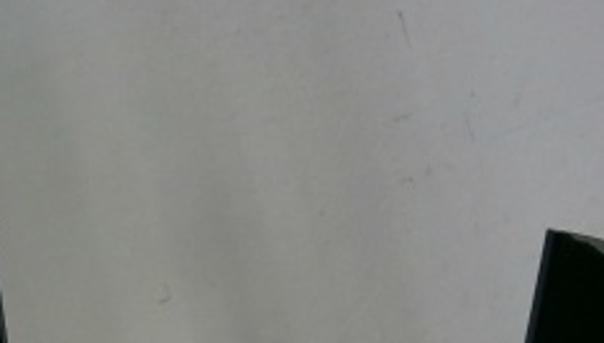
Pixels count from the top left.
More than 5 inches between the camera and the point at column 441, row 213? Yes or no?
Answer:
yes
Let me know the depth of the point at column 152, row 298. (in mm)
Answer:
Looks like 235 millimetres.
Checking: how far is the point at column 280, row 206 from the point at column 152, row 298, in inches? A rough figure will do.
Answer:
3 inches or so.
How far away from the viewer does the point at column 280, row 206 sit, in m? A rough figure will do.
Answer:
The depth is 0.25 metres.
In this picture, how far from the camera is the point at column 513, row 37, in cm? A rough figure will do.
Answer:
27 centimetres or so.
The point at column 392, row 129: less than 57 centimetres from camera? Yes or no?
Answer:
yes
